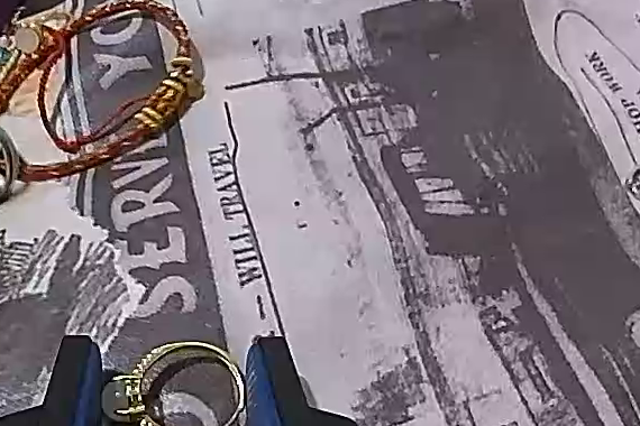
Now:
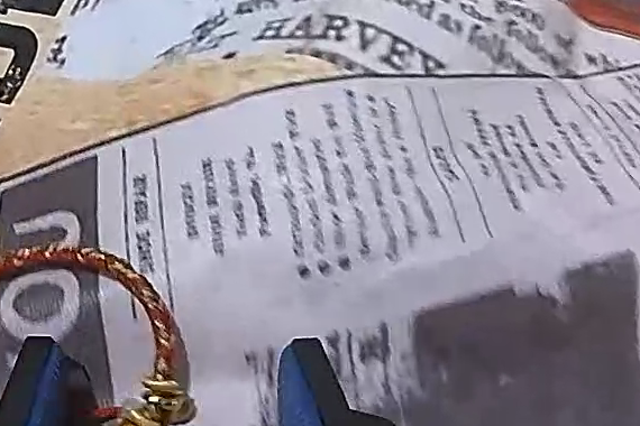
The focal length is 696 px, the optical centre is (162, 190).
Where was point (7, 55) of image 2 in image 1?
out of view
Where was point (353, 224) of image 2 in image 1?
out of view
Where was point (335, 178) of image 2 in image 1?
out of view
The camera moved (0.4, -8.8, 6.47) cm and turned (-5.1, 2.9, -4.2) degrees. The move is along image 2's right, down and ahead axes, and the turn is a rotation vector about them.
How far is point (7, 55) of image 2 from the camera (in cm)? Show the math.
Match in image 1: out of view, so can't triangulate
Depth ≈ 21.1 cm
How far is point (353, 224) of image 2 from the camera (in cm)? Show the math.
Match in image 1: out of view, so can't triangulate
Depth ≈ 13.0 cm
